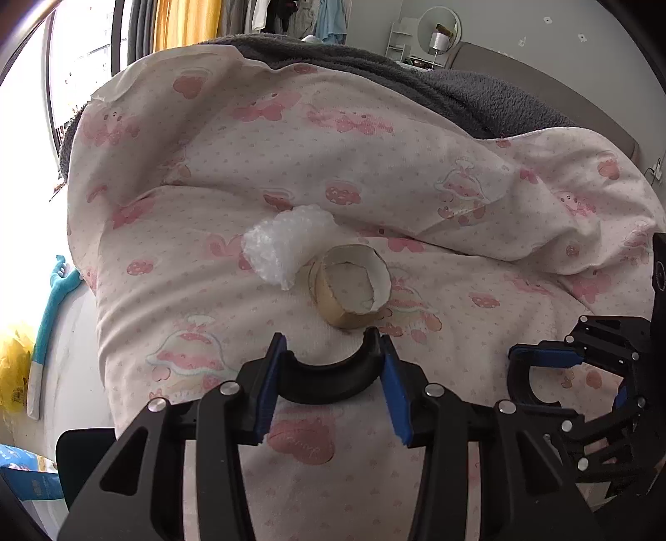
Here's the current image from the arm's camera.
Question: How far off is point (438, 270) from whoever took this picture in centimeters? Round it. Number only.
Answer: 19

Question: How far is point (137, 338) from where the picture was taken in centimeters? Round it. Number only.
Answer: 12

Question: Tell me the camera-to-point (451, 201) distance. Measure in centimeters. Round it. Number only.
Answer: 20

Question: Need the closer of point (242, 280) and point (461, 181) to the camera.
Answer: point (242, 280)

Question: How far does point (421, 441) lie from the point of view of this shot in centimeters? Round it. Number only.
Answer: 6

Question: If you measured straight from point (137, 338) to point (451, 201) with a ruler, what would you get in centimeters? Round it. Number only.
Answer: 26

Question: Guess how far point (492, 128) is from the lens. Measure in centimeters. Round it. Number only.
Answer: 24

